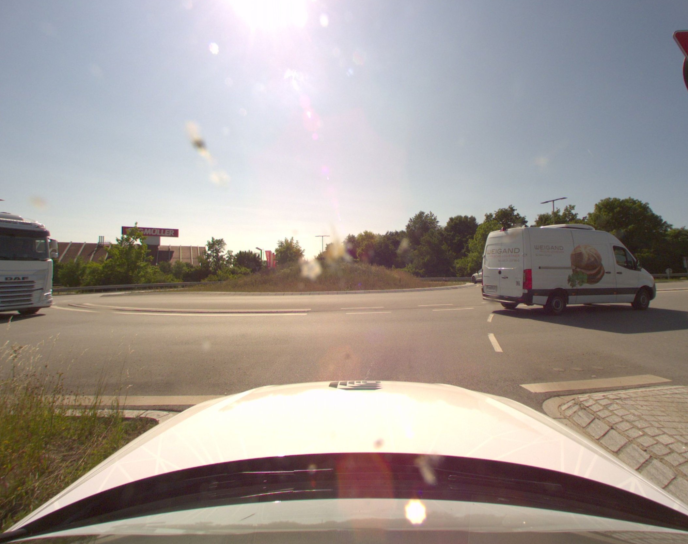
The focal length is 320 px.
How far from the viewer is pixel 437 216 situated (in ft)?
240

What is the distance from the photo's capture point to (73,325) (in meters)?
9.34

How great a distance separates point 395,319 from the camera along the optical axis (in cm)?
881

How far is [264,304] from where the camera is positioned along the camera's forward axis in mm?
13497

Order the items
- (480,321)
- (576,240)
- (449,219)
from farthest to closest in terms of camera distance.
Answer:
(449,219), (576,240), (480,321)

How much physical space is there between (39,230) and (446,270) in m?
48.1

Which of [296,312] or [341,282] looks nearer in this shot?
[296,312]

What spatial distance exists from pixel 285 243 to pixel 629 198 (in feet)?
224

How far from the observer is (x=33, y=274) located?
12.1 metres

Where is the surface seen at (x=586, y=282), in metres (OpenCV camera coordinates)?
(7.34, 0.30, 9.41)

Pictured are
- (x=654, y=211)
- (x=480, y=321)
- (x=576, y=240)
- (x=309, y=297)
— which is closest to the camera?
(x=480, y=321)

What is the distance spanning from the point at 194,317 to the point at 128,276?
142 ft

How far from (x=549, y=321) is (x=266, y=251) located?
72773mm

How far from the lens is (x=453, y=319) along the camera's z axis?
8737mm

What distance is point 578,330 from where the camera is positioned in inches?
274

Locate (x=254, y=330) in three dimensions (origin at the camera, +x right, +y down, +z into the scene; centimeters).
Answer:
(-212, 137, 761)

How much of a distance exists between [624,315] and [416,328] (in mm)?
6416

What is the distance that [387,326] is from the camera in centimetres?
789

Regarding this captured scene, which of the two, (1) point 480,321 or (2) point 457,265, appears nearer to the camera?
(1) point 480,321

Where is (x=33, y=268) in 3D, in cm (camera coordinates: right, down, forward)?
(-1153, -16, 1205)

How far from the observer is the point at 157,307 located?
13515mm

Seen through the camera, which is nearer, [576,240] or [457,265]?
[576,240]

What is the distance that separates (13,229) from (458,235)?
6442 cm
